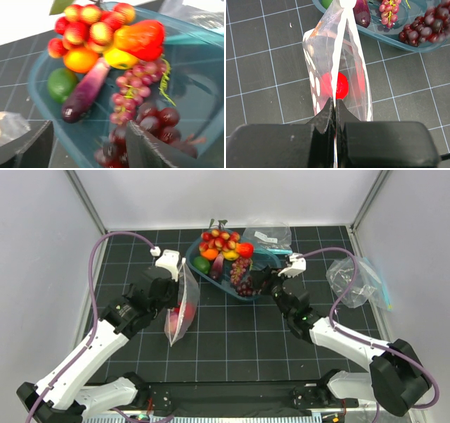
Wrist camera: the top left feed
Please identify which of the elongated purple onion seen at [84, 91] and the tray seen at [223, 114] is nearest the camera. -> the tray
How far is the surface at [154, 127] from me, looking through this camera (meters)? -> about 0.222 meters
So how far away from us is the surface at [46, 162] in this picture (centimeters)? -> about 12.5 centimeters
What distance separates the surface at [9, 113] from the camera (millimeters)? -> about 359 millimeters
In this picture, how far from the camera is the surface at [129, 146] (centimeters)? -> about 13.8 centimeters
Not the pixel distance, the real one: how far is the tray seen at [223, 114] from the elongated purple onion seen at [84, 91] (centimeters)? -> about 21.7 centimeters
